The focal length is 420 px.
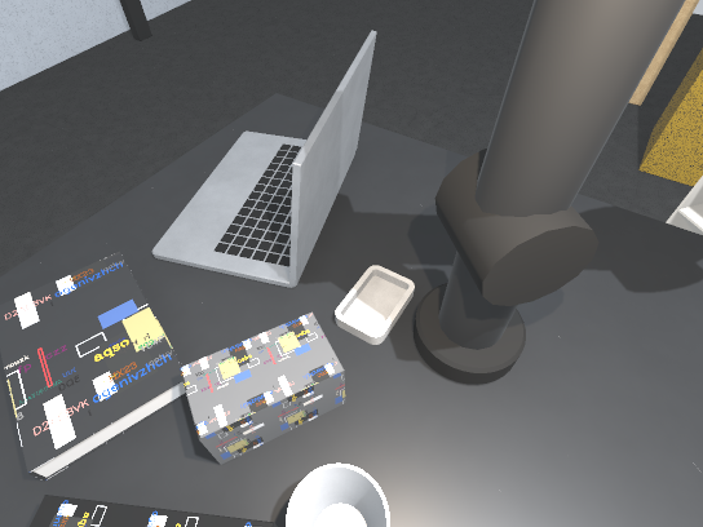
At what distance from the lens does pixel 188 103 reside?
248.5cm

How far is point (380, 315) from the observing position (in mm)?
512

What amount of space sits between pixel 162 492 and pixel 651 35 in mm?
496

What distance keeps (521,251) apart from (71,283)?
51.9cm

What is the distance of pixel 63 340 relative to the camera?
0.46m

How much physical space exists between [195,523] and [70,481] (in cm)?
15.6

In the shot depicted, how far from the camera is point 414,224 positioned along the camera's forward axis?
0.62m

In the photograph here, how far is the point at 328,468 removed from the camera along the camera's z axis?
0.33 m

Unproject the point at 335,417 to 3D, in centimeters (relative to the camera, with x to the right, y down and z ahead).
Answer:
(-1.7, 16.1, 43.3)

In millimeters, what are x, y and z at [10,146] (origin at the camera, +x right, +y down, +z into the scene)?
(-1833, -631, 2212)

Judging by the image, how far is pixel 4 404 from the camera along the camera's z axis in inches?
17.39

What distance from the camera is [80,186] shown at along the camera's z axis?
198.7cm

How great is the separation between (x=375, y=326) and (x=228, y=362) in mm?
184

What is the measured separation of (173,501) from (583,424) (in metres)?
0.41

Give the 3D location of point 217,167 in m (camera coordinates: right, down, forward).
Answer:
(-0.223, -0.161, 0.694)

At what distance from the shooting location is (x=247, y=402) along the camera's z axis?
1.193 ft

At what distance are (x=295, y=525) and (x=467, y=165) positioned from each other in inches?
12.42

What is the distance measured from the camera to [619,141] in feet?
7.19
